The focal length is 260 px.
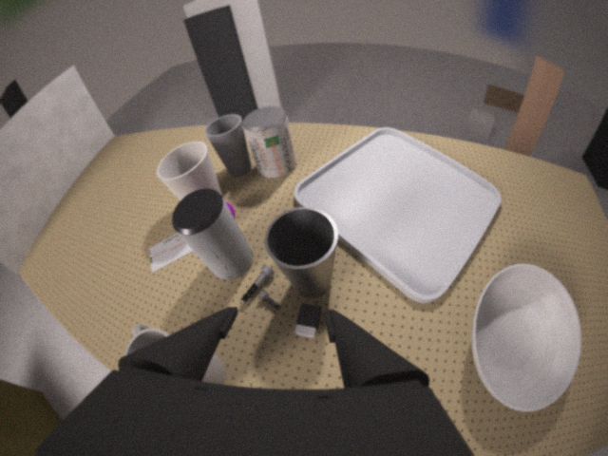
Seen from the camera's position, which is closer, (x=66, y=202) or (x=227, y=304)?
(x=227, y=304)

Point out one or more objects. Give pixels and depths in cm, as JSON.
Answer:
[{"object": "cup", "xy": [304, 246], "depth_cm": 31.1}, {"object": "bowl", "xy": [525, 337], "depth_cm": 22.8}, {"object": "plug", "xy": [308, 320], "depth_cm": 28.4}, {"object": "card", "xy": [168, 252], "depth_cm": 39.1}, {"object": "tray", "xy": [404, 209], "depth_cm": 37.5}, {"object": "bolt", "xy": [268, 299], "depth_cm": 31.5}]

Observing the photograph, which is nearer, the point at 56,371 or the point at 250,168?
the point at 250,168

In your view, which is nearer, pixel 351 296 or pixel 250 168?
pixel 351 296

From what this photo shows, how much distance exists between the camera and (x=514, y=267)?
0.24 metres

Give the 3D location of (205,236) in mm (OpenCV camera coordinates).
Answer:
(-104, 9, 261)

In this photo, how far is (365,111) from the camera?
6.887 ft

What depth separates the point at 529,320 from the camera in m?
0.24

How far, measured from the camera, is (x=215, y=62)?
1.62 metres

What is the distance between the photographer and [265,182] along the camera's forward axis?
17.79 inches

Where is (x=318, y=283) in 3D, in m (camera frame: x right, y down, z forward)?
(0.016, 0.059, 0.272)

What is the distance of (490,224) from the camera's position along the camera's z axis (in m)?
0.34

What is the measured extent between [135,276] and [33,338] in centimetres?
231.9

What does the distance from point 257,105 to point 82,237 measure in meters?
1.86

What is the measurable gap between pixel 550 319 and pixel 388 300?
24.4 cm

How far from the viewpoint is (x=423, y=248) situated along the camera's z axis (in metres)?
0.33

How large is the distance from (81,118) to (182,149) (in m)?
0.64

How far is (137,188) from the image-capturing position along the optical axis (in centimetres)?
51.3
